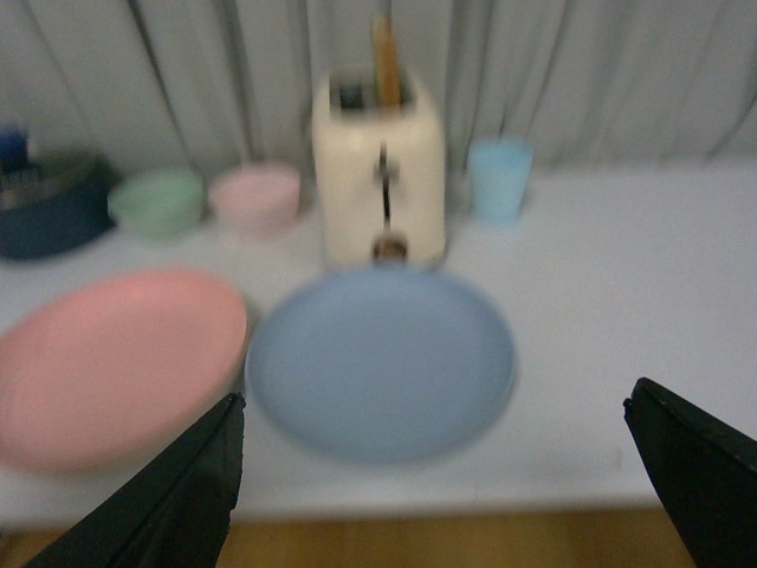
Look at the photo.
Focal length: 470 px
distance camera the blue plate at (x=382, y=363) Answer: About 41.7 centimetres
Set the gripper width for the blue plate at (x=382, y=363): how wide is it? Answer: About 22.5 centimetres
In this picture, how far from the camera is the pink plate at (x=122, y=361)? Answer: About 43.8 centimetres
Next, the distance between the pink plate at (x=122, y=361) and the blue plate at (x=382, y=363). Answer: About 24.4 centimetres
